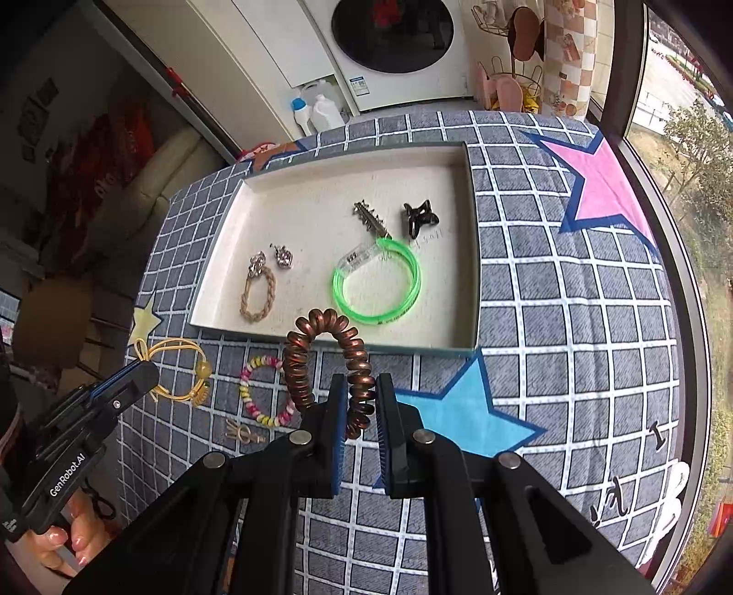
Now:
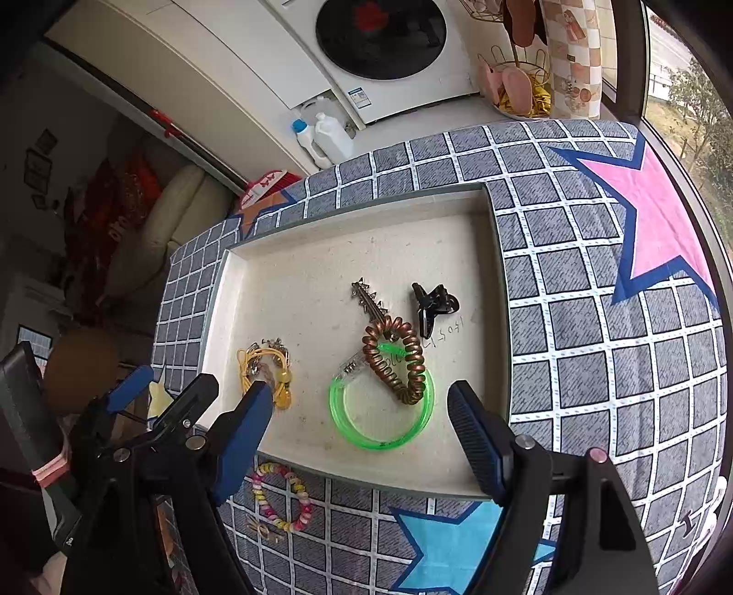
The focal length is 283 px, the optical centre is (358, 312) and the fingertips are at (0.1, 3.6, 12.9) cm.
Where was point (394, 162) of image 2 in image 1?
[395, 128]
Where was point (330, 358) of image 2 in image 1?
[332, 257]
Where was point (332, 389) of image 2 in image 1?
[336, 275]
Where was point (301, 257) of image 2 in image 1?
[309, 187]
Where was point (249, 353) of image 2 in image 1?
[254, 259]
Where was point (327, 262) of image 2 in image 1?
[333, 190]
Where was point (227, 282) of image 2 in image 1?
[238, 206]
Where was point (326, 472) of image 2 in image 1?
[324, 341]
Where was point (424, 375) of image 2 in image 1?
[412, 264]
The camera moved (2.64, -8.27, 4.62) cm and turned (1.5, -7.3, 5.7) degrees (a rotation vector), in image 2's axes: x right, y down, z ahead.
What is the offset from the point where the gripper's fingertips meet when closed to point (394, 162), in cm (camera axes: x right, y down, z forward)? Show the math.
Same point in image 1: (395, 128)
Lens distortion: too large to triangulate
Depth by eye: about 26.3 cm
Right of the camera: about 3.7 cm
Down from the camera: about -15.6 cm
Offset = (right, down, depth) - fingertips = (3.7, -15.6, 26.3) - (0.1, 3.6, 12.9) = (3.6, -19.2, 13.4) cm
Between the fingers? no
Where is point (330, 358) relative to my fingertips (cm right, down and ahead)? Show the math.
Same point in image 1: (332, 257)
Lens distortion: small
With the camera's turn undone = (332, 257) rotated by (-1.5, 7.3, -5.7) degrees = (363, 266)
Disparity in y = 266 - 358 = -92 px
Pixels from centre = 266 - 312 = -46 px
Depth = (focal length * move down - pixels from centre * move ahead) / disparity = (283 * (-8.27) - (-46) * 4.62) / (-92) = (-2340.41 - (-212.52)) / (-92) = -2127.89 / (-92) = 23.1 cm
Right of the camera = (x - centre x) * depth / focal length = (330 - 358) * 23.1 / 283 = -2.3 cm
Down from the camera = (y - centre y) * depth / focal length = (358 - 312) * 23.1 / 283 = 3.8 cm
Offset = (right, down, depth) - fingertips = (-2.3, 3.8, 23.1) - (0.1, 3.6, 12.9) = (-2.4, 0.2, 10.2) cm
Between the fingers? no
